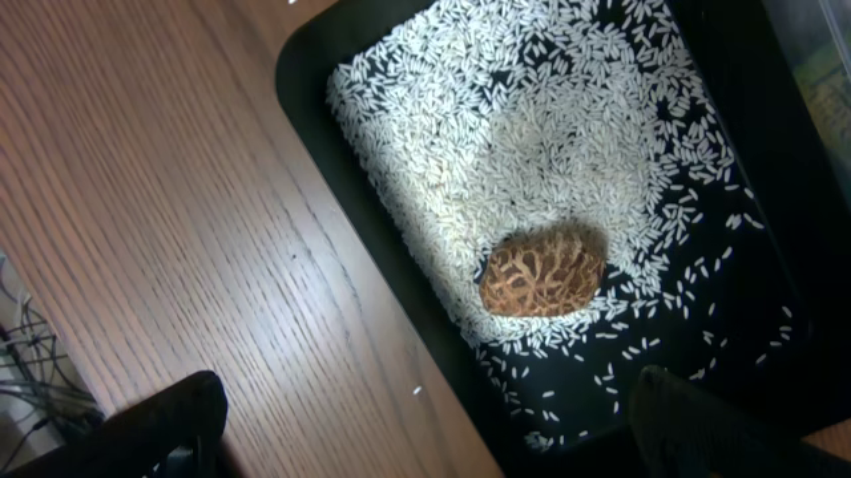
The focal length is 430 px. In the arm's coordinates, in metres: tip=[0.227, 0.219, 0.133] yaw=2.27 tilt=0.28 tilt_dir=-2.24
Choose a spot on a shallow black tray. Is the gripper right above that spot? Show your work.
Shallow black tray: at (795, 393)
Where the gripper would land: (441, 256)
Gap right in the image ~ 0.187 m
Gap up in the image ~ -0.067 m
Image right, in the arm's axes = (cos(yaw), sin(yaw)) = (cos(2.27), sin(2.27)) = (-0.644, 0.765)
Image up, in the arm's axes = (-sin(yaw), cos(yaw)) = (-0.765, -0.644)
Move = gap right * image right + gap up * image up = 0.187 * (-0.644, 0.765) + (-0.067) * (-0.765, -0.644) = (-0.069, 0.186) m
New position = tip + move = (0.227, 0.219) + (-0.069, 0.186) = (0.158, 0.405) m
Distance to move = sqrt((-0.069)**2 + 0.186**2) = 0.198 m
Lined up (within 0.02 m)? 0.198 >= 0.02, so no
